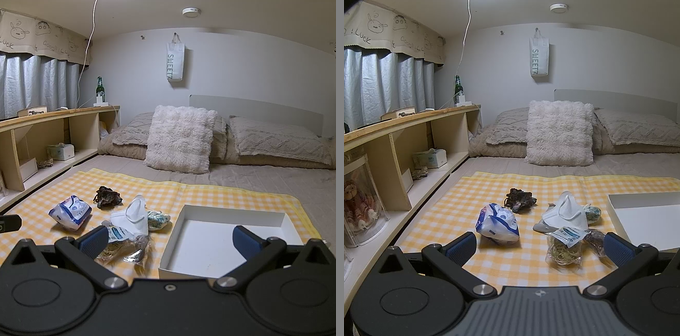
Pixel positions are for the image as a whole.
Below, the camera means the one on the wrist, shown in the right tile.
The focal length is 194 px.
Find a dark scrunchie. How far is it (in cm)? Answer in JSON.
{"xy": [520, 200], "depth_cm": 58.9}
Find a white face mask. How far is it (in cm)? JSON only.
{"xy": [566, 213], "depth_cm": 52.5}
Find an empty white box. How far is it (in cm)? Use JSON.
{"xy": [667, 222], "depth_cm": 48.4}
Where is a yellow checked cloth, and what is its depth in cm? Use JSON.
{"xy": [494, 186], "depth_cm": 74.3}
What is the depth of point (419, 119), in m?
0.551
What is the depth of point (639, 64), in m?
1.184
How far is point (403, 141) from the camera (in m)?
0.753
